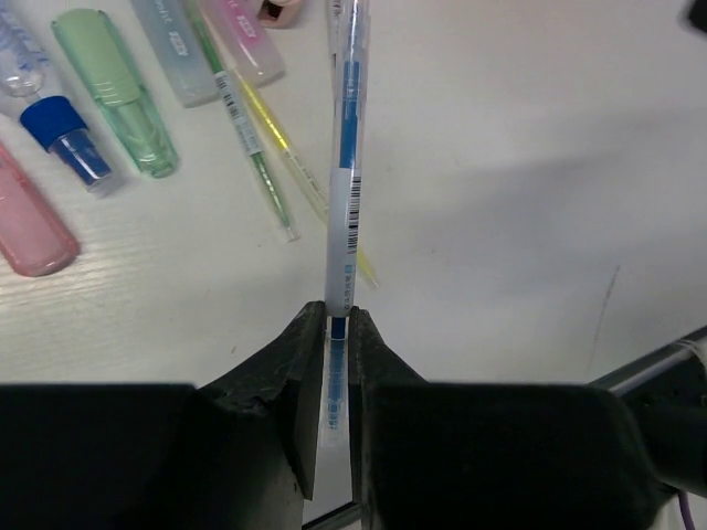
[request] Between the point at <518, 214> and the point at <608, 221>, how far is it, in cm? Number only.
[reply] 10.5
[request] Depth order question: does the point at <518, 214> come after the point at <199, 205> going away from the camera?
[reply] yes
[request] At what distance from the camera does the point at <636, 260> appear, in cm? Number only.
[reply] 38.8
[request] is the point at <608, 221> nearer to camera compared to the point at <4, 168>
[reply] no
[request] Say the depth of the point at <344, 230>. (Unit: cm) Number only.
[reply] 13.8
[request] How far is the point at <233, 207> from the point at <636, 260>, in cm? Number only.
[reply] 35.5
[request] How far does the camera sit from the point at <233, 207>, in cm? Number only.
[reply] 24.5
